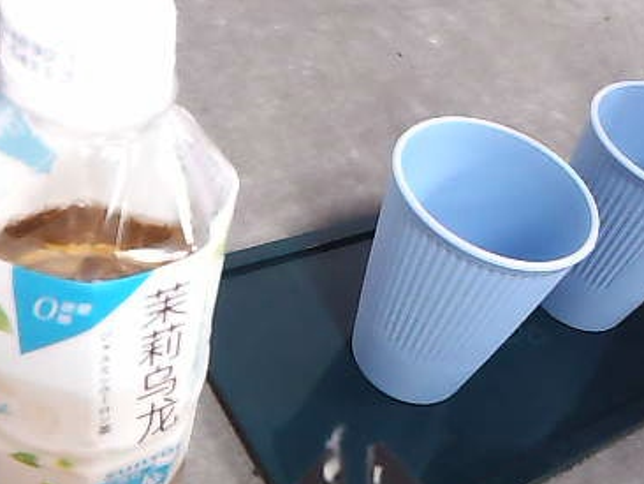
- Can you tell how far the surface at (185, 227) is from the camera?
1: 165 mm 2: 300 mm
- 1
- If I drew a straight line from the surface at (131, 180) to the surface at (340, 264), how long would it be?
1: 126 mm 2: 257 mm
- 2
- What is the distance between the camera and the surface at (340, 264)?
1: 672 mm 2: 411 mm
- 2
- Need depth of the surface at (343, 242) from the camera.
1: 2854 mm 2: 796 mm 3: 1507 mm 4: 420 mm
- 4
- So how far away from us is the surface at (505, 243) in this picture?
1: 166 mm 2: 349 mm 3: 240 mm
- 2
